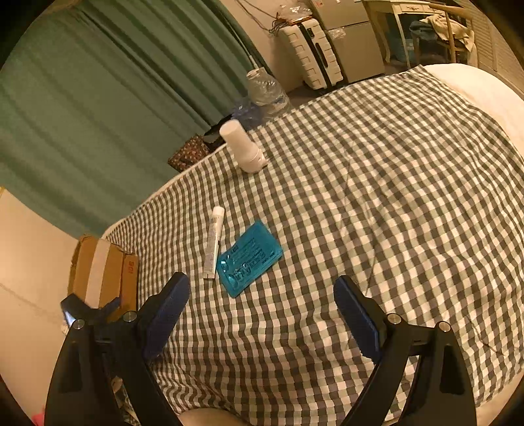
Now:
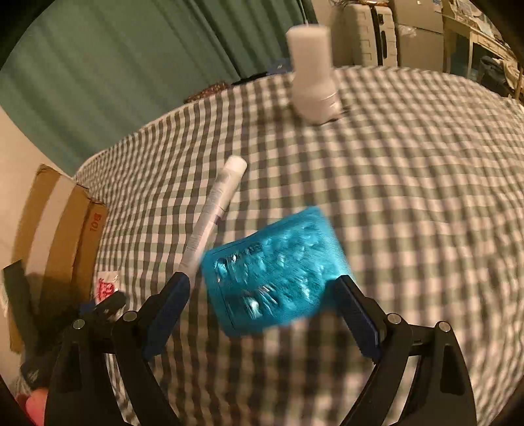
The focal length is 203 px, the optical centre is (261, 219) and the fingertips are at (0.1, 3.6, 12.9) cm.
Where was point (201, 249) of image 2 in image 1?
[215, 259]
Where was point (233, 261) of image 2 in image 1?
[228, 257]
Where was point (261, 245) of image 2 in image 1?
[238, 246]
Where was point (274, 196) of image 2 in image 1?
[240, 221]
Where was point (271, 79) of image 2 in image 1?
[225, 148]
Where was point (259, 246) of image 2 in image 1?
[237, 246]
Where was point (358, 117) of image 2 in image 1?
[278, 159]
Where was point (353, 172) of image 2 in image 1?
[275, 195]
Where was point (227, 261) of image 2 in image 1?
[225, 259]
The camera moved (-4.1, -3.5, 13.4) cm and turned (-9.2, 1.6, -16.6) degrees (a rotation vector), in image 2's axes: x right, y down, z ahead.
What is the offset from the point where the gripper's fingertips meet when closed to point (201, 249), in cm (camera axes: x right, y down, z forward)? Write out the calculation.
Match in image 1: (215, 259)
Lens distortion: small
Without the rotation = (215, 259) rotated by (9.2, -1.6, 16.6) degrees = (205, 211)
Disparity in y = 211 - 249 = -38 px
Pixels from centre = 211 - 219 = -8 px
Depth = (focal length · move down - pixels from centre · move ahead) / disparity = (203 · (-3.5) - (-8) · 13.4) / (-38) = (-710.5 - (-107.2)) / (-38) = -603.3 / (-38) = 15.9 cm
Right of the camera ≈ -4.9 cm
Down from the camera ≈ 2.4 cm
Offset = (right, down, depth) - fingertips = (-4.9, 2.4, 15.9) - (0.1, 3.6, 12.9) = (-5.0, -1.2, 3.0) cm
Between the fingers? no
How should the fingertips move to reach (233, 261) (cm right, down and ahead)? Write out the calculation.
Match in image 1: (228, 257)
Lens distortion: small
Without the rotation = (228, 257) rotated by (9.2, -1.6, 16.6) degrees = (218, 213)
Disparity in y = 213 - 261 = -48 px
Pixels from centre = 213 - 219 = -6 px
Depth = (focal length · move down - pixels from centre · move ahead) / disparity = (203 · (-3.5) - (-6) · 13.4) / (-48) = (-710.5 - (-80.4)) / (-48) = -630.1 / (-48) = 13.1 cm
Right of the camera = (x - centre x) · depth / focal length = (233 - 261) · 13.1 / 203 = -1.8 cm
Down from the camera = (y - centre y) · depth / focal length = (261 - 219) · 13.1 / 203 = 2.7 cm
Offset = (right, down, depth) - fingertips = (-1.8, 2.7, 13.1) - (0.1, 3.6, 12.9) = (-1.9, -0.9, 0.2) cm
Between the fingers? yes
